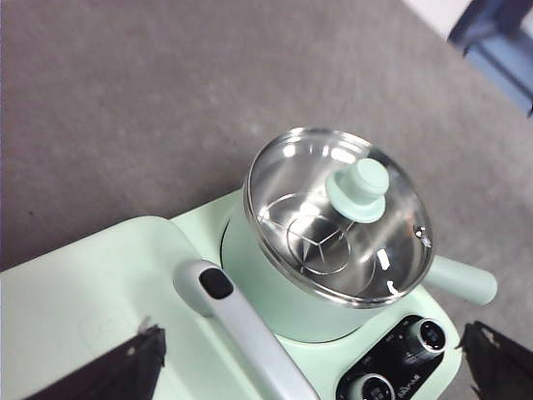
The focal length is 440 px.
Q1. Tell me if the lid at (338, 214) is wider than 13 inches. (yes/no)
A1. no

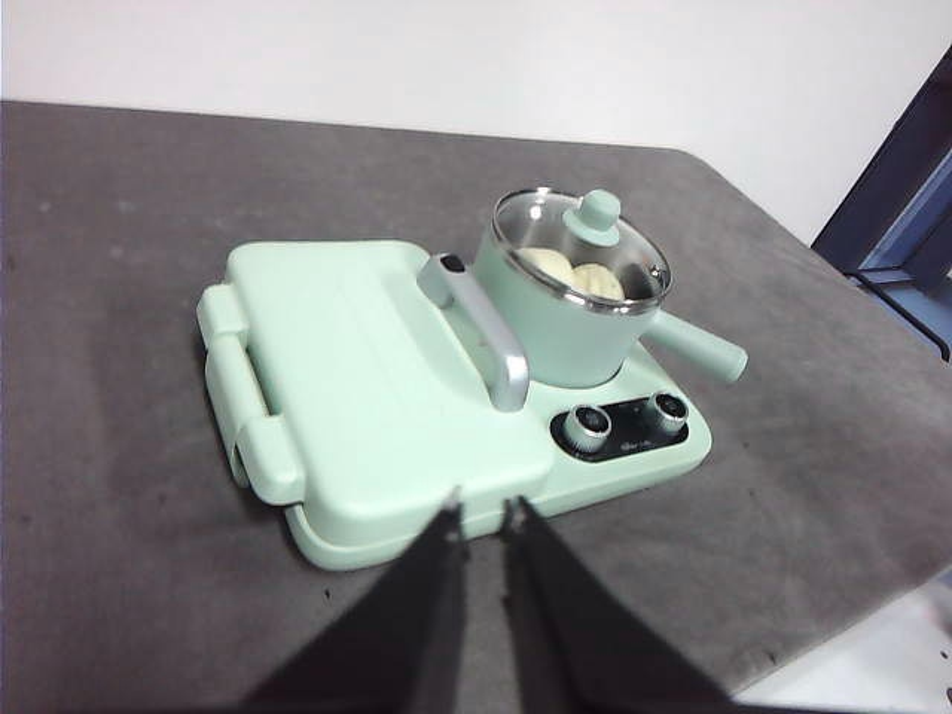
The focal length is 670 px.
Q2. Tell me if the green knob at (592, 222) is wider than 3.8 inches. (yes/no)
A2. no

